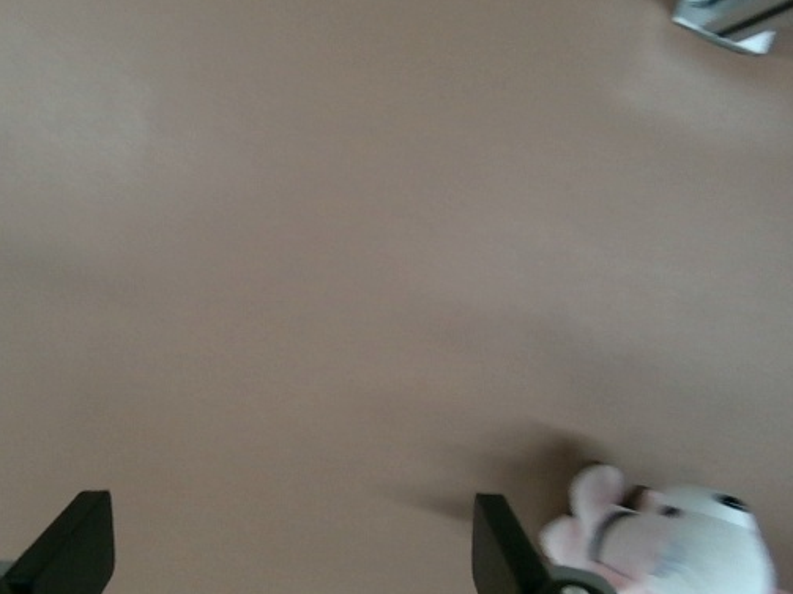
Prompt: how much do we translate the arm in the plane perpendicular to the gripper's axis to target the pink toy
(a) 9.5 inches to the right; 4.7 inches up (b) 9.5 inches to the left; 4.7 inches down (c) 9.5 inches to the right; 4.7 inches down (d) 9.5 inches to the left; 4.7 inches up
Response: (c) 9.5 inches to the right; 4.7 inches down

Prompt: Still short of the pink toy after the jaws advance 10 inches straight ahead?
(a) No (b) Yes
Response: (a) No

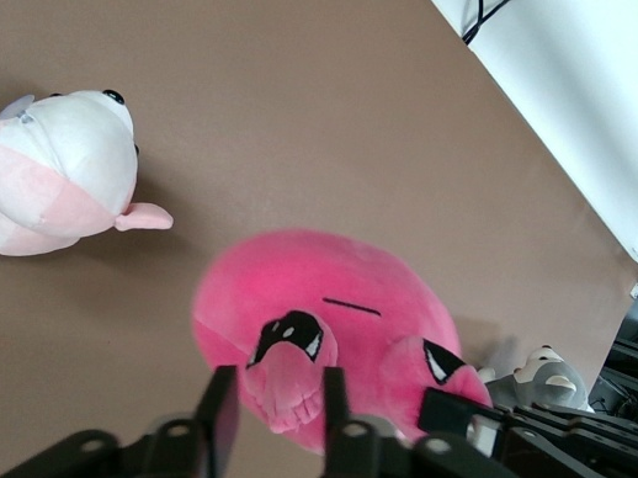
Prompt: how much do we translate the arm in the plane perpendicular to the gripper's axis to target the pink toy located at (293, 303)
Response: 0.0 inches to the right; 0.4 inches up

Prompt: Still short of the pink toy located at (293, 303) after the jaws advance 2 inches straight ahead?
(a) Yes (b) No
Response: (a) Yes

